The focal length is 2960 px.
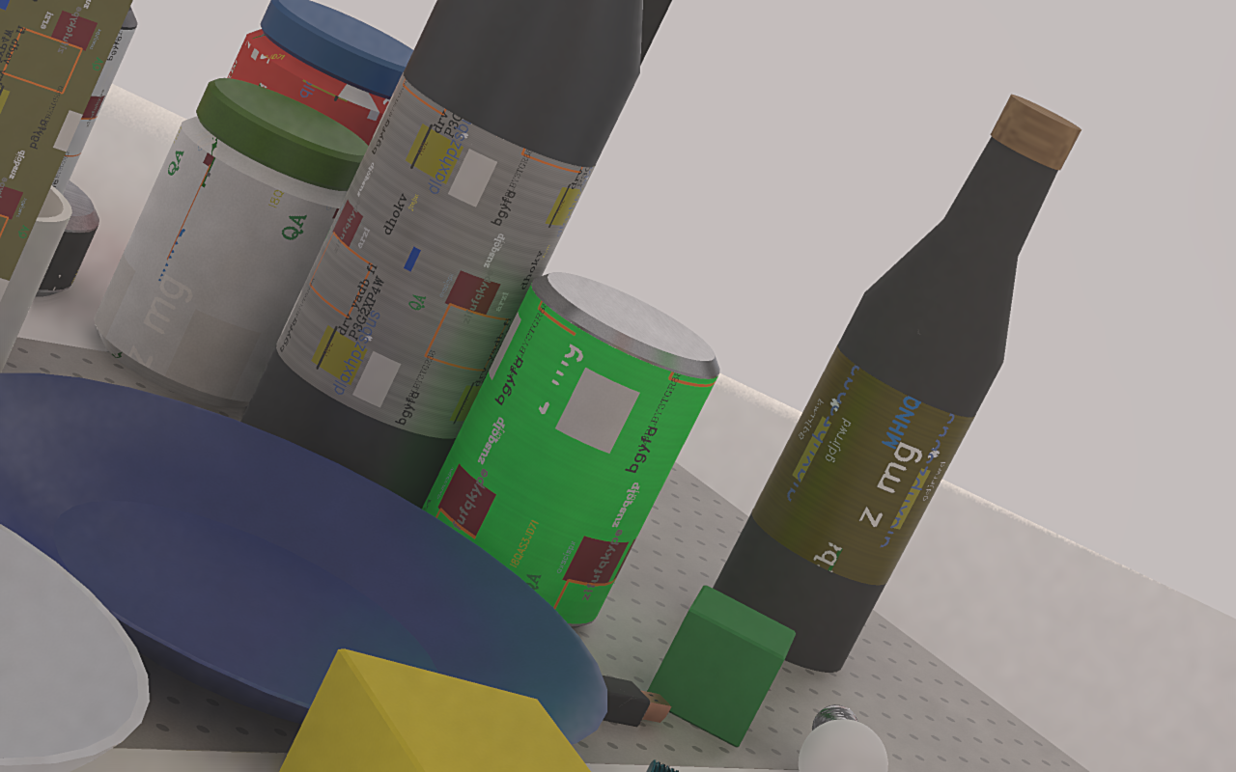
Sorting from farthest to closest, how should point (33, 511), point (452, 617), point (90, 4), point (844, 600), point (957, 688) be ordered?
point (957, 688)
point (844, 600)
point (452, 617)
point (33, 511)
point (90, 4)

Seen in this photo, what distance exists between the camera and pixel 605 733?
38.56 inches

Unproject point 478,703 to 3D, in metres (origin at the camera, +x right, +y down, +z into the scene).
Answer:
(-0.038, 0.086, 0.797)

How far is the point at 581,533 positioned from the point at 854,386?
0.148m

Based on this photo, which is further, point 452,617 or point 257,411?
point 257,411

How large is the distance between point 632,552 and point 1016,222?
0.672 ft

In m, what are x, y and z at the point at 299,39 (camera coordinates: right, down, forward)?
(-0.127, -0.139, 1.186)

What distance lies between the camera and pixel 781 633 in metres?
1.042

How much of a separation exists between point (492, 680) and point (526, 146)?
19.3 cm

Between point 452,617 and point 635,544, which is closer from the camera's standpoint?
point 452,617

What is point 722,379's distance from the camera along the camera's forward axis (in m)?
1.557

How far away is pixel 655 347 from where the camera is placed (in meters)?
1.021

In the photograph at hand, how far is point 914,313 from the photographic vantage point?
1.118m

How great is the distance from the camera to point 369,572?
0.995m

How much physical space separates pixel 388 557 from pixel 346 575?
0.020 m

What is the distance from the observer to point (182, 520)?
97.0 cm

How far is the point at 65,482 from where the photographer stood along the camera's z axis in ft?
3.094

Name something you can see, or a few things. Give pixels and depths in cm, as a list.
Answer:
- can (574, 437): 102.3 cm
- bulb (841, 744): 100.0 cm
